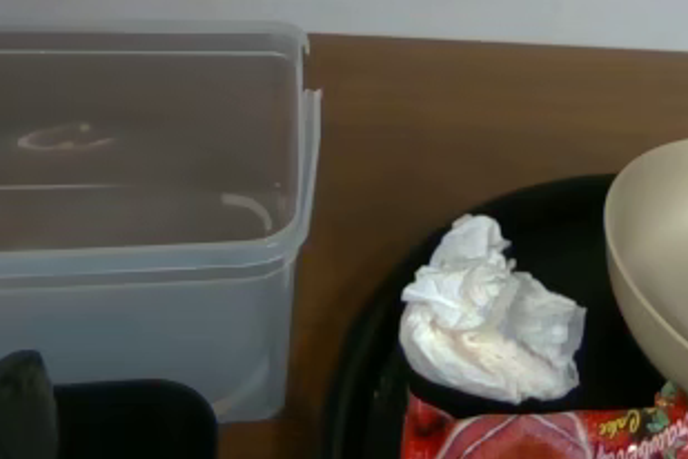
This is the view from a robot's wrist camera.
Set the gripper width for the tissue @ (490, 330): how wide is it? approximately 3.0 inches
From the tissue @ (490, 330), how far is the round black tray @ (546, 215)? approximately 4.9 inches
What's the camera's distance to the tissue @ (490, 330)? approximately 11.7 inches
